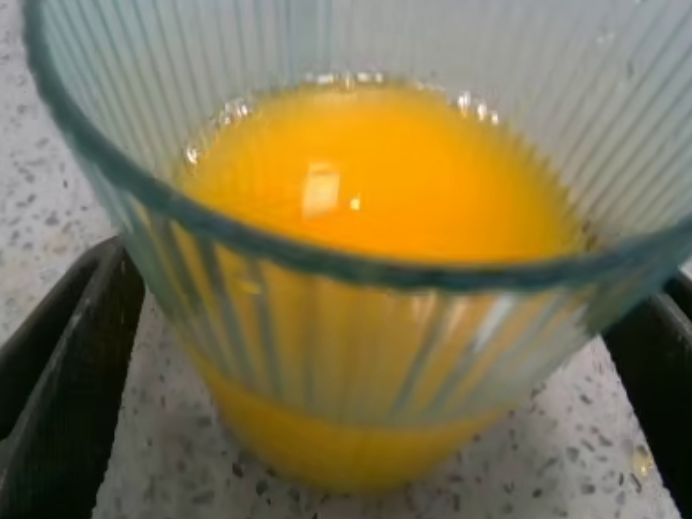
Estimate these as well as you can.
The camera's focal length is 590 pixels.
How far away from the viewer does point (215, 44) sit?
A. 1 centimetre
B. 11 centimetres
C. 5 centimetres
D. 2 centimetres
B
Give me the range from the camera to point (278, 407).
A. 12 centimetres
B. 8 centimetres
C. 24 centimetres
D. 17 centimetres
B
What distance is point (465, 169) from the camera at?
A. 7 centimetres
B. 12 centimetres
B
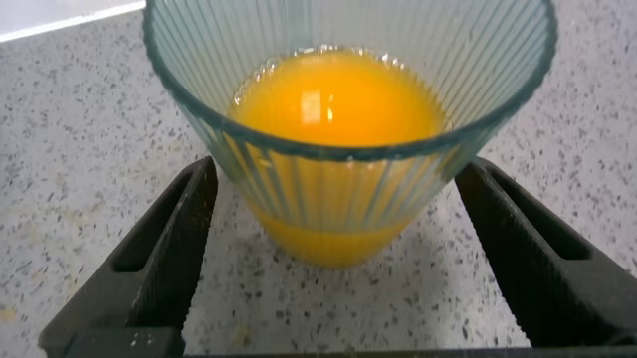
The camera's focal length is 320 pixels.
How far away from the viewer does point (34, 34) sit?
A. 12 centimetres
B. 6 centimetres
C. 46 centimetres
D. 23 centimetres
D
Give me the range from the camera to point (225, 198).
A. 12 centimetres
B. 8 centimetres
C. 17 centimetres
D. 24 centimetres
C
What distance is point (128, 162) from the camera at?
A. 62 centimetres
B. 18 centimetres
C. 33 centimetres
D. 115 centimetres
B
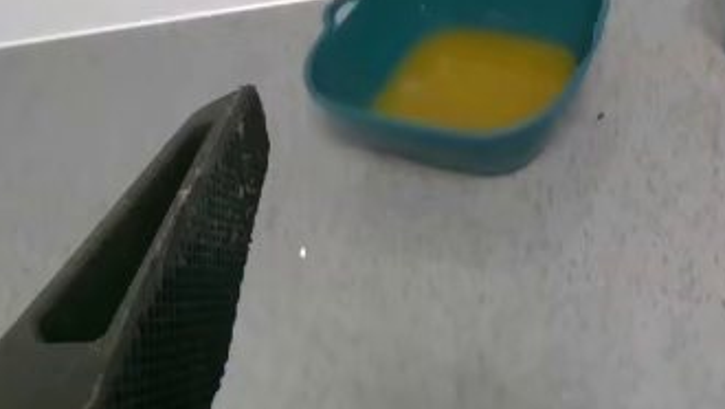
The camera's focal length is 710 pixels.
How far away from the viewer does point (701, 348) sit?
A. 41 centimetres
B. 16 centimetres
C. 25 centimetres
A
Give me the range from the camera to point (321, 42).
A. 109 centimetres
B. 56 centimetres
B
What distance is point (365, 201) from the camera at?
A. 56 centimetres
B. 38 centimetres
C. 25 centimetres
A
